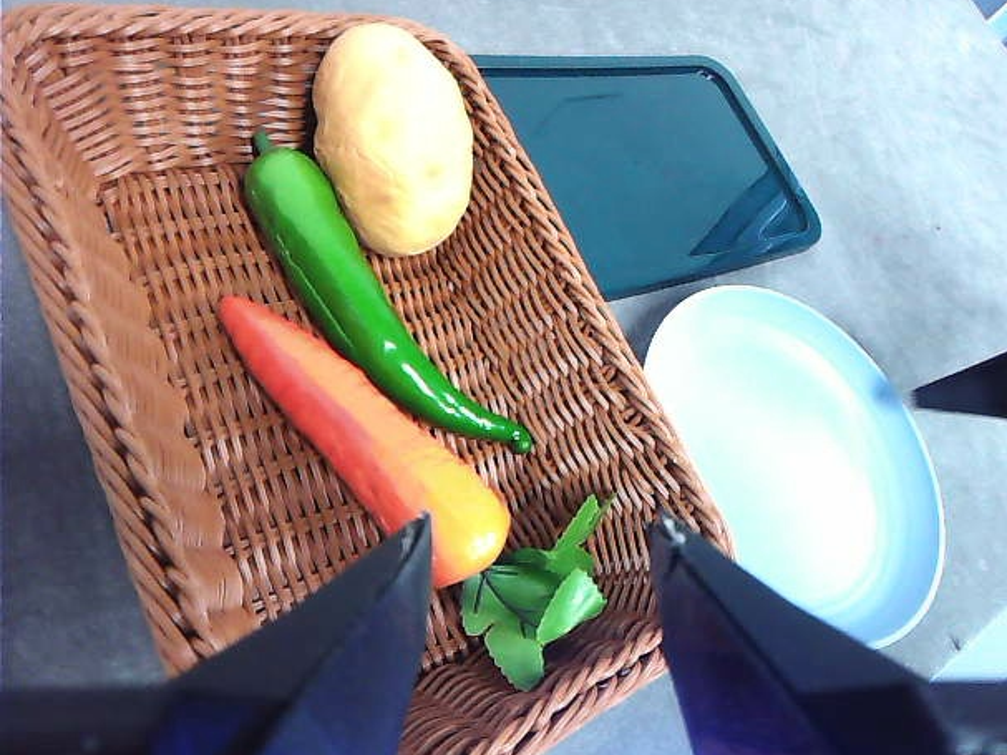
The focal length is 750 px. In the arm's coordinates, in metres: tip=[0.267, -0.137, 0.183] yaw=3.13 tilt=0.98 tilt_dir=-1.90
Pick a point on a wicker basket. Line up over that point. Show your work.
Wicker basket: pixel (118, 321)
Where the gripper would land: (338, 697)
Gap right in the picture ~ -0.095 m
Gap up in the picture ~ 0.101 m
Picture right, in the arm's axes = (cos(yaw), sin(yaw)) = (cos(3.13), sin(3.13)) = (-1.000, 0.012)
Picture up, in the arm's axes = (-sin(yaw), cos(yaw)) = (-0.012, -1.000)
Move = gap right * picture right + gap up * picture up = -0.095 * (-1.000, 0.012) + 0.101 * (-0.012, -1.000) = (0.094, -0.102) m
Goal = tip + move = (0.267, -0.137) + (0.094, -0.102) = (0.361, -0.239) m
Distance to move = sqrt(0.094**2 + (-0.102)**2) = 0.139 m
Already lined up (within 0.02 m)? 0.139 >= 0.02, so no
